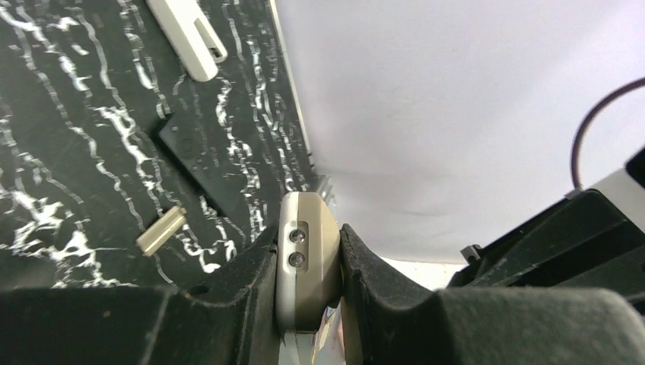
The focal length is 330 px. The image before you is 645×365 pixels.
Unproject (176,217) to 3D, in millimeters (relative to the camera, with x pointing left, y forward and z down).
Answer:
(154, 360, 34)

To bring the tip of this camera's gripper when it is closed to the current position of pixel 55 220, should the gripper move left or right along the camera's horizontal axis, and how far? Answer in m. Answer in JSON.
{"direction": "left", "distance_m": 0.201}

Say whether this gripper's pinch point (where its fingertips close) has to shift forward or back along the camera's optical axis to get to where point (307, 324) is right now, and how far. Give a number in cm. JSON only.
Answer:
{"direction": "back", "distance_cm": 5.3}

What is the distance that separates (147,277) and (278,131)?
0.351 m

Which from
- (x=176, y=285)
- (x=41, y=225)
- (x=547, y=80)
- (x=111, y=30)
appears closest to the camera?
(x=41, y=225)

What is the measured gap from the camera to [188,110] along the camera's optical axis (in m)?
0.392

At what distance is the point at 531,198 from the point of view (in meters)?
0.710

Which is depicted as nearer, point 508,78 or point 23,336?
point 23,336

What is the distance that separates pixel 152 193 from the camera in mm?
340

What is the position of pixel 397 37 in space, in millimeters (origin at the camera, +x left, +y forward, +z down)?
(-153, 620, -281)

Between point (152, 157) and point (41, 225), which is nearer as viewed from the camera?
point (41, 225)

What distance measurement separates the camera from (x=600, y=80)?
55.3 cm

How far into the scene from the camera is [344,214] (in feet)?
2.960

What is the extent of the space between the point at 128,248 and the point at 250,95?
30.3 cm

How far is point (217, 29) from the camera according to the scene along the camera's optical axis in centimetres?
44.7

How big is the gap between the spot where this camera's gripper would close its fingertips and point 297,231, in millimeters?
41

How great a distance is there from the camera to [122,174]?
12.09 inches

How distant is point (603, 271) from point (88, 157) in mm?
370

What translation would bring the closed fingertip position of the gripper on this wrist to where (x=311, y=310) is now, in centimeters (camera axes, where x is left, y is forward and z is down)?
(-0.1, -5.2, 1.9)

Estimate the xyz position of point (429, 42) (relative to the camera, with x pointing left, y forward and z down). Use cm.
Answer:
(-20.9, 60.7, -26.5)

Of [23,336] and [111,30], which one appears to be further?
[111,30]

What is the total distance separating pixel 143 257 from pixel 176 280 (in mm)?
53

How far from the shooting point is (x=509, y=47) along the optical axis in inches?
22.43

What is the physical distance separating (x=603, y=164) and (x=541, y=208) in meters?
0.140

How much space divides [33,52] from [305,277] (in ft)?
0.926

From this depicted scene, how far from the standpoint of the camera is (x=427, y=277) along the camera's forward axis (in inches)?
34.35

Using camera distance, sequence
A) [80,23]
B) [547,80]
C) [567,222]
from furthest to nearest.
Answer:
[547,80], [80,23], [567,222]
